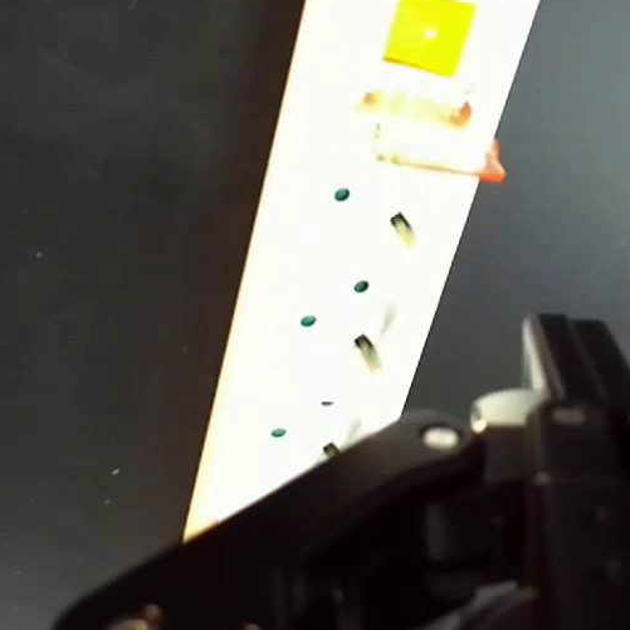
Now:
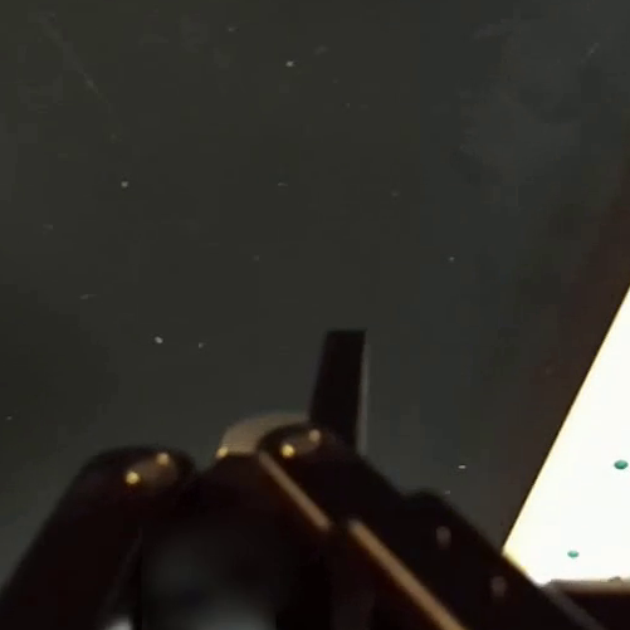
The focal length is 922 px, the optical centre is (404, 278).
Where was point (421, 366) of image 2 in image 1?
[38, 381]
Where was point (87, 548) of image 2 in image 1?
on the gripper
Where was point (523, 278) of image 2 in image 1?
[131, 261]
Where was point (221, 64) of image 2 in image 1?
out of view
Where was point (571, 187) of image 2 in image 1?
[160, 153]
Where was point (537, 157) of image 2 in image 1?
[112, 125]
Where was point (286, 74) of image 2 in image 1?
out of view
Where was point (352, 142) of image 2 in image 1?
out of view
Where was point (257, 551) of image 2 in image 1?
on the gripper
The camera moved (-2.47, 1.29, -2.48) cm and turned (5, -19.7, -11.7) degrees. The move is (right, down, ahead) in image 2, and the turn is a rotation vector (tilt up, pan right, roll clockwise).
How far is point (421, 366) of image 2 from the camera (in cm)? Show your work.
Same point in image 1: (38, 381)
Lens distortion: small
Corrected for the turn = (38, 381) rotated by (-5, 19.7, 11.7) degrees = (349, 412)
Disparity in x = 349 − 421 = -72 px
Pixels from centre = 349 − 404 = -55 px
Depth = (focal length × move right − pixels from centre × move ahead) / disparity = (922 × (-2.47) − (-55) × (-2.48)) / (-72) = (-2277.34 − 136.4) / (-72) = -2413.74 / (-72) = 33.5 cm
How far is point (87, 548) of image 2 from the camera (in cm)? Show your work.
Same point in image 1: it moves with the camera, so can't triangulate
Depth by eye ≈ 9.7 cm
